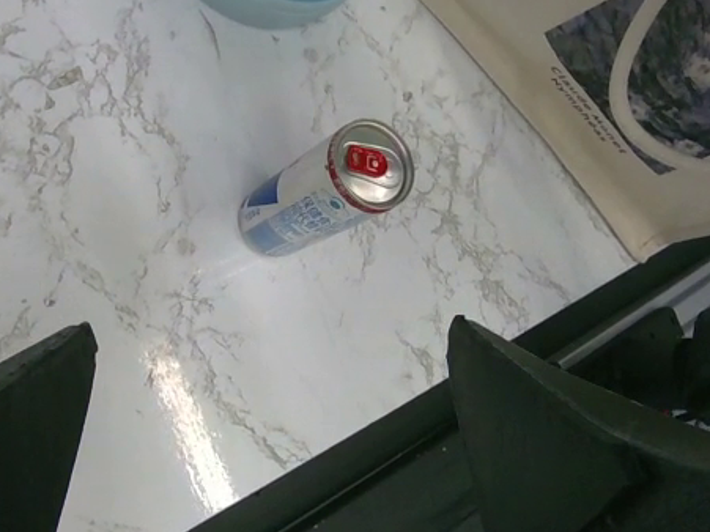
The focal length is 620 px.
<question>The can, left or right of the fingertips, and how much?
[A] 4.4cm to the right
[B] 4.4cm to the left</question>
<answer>A</answer>
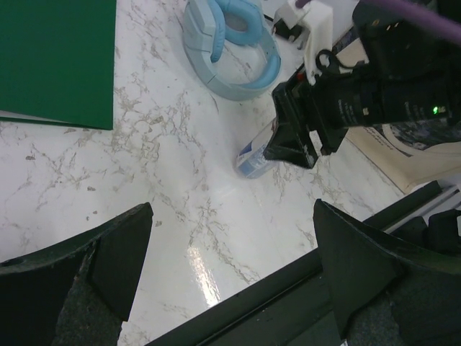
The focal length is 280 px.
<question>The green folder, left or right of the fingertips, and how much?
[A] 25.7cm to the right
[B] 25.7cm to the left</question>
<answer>B</answer>
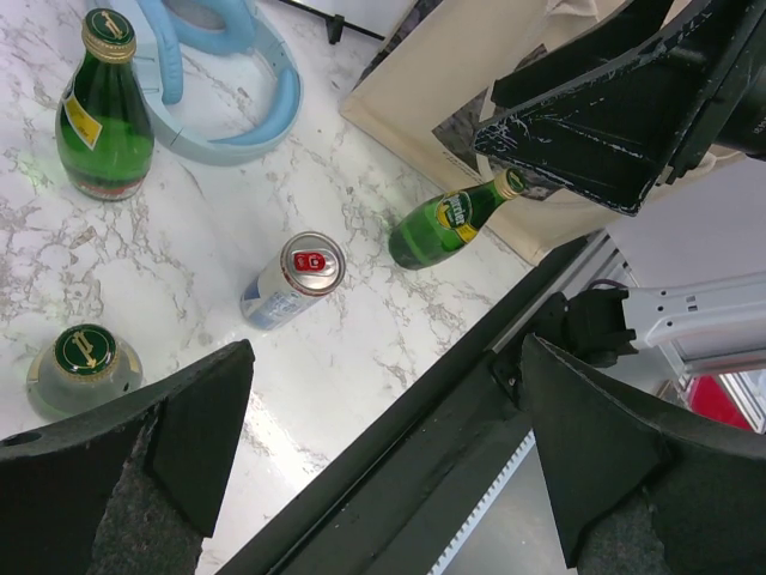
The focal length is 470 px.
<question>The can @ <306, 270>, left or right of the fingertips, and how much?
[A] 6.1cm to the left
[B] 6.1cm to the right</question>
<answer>A</answer>
